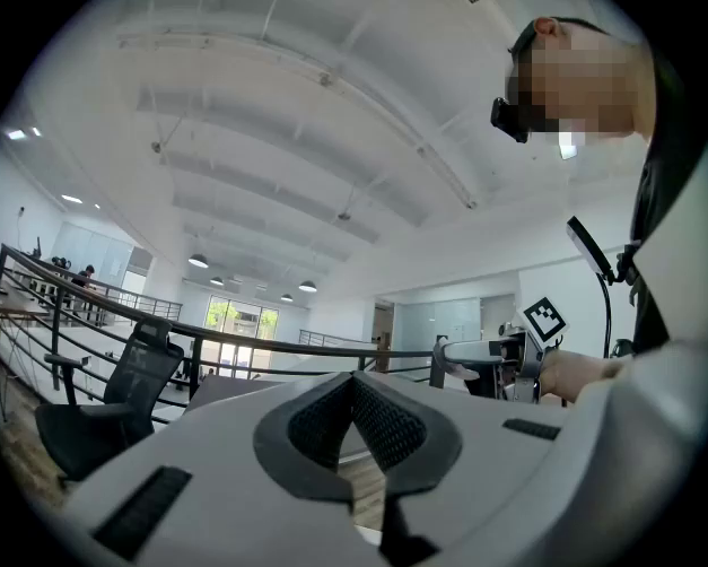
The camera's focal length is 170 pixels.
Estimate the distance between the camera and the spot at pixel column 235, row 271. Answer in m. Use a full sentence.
The distance between the lens and the spot at pixel column 235, row 271 is 6.14 meters.
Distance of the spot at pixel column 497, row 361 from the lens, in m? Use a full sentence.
The z-distance from the camera to the spot at pixel column 497, row 361 is 0.16 meters.
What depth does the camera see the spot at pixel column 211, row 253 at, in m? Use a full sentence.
The distance from the camera to the spot at pixel column 211, row 253 is 5.32 meters.
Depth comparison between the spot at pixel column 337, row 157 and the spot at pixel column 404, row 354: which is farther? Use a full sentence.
From the camera's viewpoint, the farther of the spot at pixel column 337, row 157 and the spot at pixel column 404, row 354 is the spot at pixel column 337, row 157.
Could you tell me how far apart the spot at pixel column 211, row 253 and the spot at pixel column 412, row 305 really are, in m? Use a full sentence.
The 3D distance between the spot at pixel column 211, row 253 and the spot at pixel column 412, row 305 comes to 7.59 meters.
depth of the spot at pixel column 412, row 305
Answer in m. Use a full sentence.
The spot at pixel column 412, row 305 sits 5.54 meters from the camera.
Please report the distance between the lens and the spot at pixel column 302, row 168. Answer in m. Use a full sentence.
In camera coordinates, the spot at pixel column 302, row 168 has a depth of 2.71 meters.
